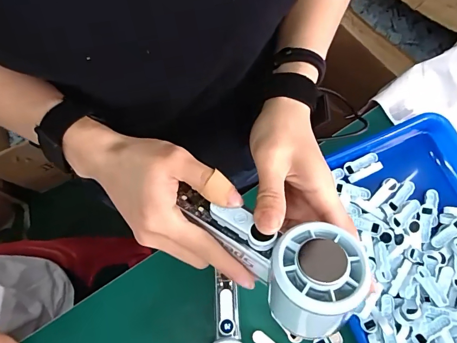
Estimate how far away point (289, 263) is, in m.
0.225
